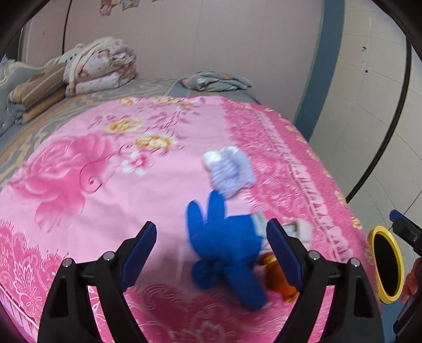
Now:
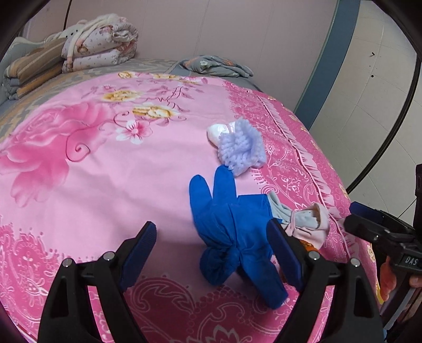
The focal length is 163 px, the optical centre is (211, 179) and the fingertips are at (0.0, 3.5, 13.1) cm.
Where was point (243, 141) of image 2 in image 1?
[230, 169]
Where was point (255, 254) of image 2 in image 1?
[237, 265]
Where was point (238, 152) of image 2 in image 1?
[227, 178]
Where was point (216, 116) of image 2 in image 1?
[212, 140]
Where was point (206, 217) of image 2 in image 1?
[199, 235]
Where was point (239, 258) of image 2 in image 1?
[223, 269]
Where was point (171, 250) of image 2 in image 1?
[171, 263]
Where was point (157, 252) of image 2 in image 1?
[160, 264]
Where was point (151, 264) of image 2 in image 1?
[156, 273]
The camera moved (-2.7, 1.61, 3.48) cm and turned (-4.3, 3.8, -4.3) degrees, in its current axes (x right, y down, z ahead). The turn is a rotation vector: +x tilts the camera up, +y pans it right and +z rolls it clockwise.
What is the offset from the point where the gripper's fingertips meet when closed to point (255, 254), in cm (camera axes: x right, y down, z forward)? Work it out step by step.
Match in image 1: (237, 265)
Lens distortion: too large to triangulate
Depth by eye ≈ 12.0 cm
Right of the camera ≈ 3.7 cm
Down from the camera ≈ 6.1 cm
Offset = (right, down, depth) − fingertips = (3.7, 6.1, 12.0) − (0.0, 3.5, 13.1) = (3.7, 2.6, -1.1) cm
Between the fingers? no
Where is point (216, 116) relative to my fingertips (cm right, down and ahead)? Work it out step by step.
Match in image 1: (212, 140)
Lens distortion: too large to triangulate
Depth by eye ≈ 33.6 cm
Right of the camera ≈ 1.3 cm
Down from the camera ≈ -13.9 cm
Offset = (right, down, depth) − fingertips = (1.3, -13.9, 33.6) − (0.0, 3.5, 13.1) = (1.3, -17.4, 20.5) cm
Between the fingers? no
